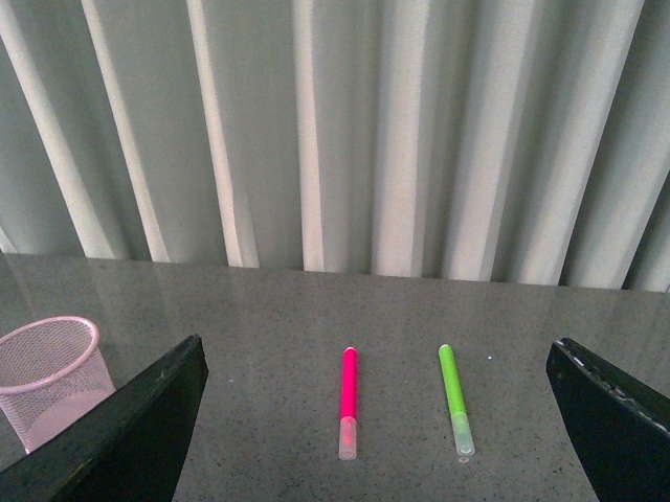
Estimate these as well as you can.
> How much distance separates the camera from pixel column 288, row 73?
0.55m
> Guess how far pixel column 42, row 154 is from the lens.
0.65m
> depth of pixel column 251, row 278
0.64m
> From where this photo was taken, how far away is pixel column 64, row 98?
0.56m
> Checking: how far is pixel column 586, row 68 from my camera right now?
0.48m
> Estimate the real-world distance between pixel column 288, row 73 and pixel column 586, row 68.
0.36m
